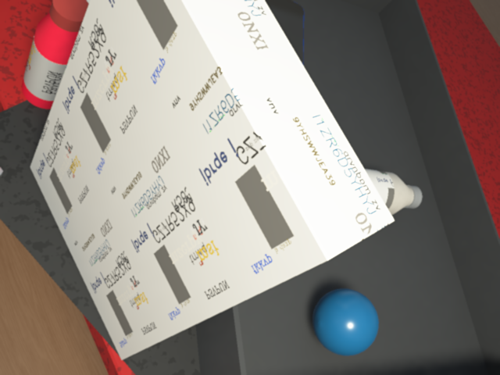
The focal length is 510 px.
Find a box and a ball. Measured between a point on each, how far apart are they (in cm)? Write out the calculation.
Box: at (194, 164), depth ≈ 26.3 cm
Ball: at (345, 322), depth ≈ 49.1 cm
Difference across the image ≈ 18.7 cm
Depth difference = 49.1 − 26.3 = 22.8 cm
Distance = √(difference across the image² + depth difference²) = √(18.7² + 22.8²) = 29.5 cm
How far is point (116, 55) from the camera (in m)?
0.289
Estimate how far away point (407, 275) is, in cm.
64.4
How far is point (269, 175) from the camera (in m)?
0.221
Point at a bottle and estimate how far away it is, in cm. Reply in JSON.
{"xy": [52, 51], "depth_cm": 42.4}
